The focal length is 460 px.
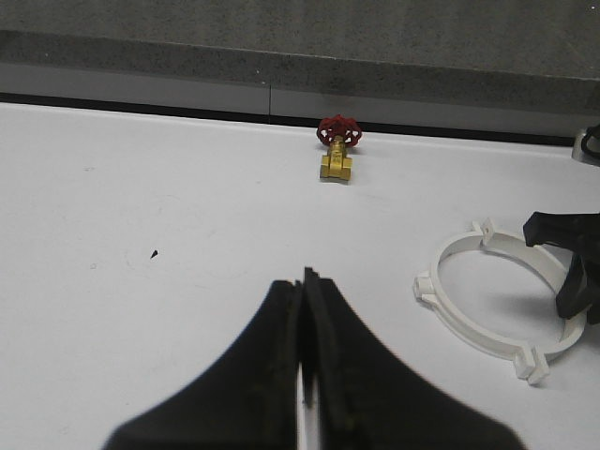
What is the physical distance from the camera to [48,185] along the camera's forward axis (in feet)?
1.576

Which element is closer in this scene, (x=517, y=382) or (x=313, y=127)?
(x=517, y=382)

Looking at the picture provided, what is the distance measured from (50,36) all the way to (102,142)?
131mm

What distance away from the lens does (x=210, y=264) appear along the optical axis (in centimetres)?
41.6

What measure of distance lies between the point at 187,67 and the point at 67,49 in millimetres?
137

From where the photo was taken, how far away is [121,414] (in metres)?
0.315

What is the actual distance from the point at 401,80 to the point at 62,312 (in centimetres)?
41.7

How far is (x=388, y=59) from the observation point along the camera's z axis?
524 mm

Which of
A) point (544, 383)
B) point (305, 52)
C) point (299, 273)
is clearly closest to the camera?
point (544, 383)

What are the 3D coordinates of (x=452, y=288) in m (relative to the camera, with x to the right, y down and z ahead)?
(0.135, 0.075, 0.412)

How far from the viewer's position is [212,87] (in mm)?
561

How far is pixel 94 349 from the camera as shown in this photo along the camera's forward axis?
1.144 ft

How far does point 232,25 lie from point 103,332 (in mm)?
387

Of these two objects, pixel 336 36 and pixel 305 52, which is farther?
pixel 336 36

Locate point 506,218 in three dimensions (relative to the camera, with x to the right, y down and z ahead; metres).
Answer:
(0.215, 0.015, 0.483)

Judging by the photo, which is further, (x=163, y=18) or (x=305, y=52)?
(x=163, y=18)

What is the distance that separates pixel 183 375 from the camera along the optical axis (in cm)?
33.8

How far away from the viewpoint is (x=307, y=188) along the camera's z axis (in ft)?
1.641

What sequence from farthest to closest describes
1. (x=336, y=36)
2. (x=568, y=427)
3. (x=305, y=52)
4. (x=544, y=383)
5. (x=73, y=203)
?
(x=336, y=36) > (x=305, y=52) > (x=73, y=203) > (x=544, y=383) > (x=568, y=427)

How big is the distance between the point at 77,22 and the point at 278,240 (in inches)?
14.23

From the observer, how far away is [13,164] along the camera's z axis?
50.1cm

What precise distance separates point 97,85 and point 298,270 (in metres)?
0.357

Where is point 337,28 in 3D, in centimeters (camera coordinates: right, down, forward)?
(4.7, -22.2, 58.3)
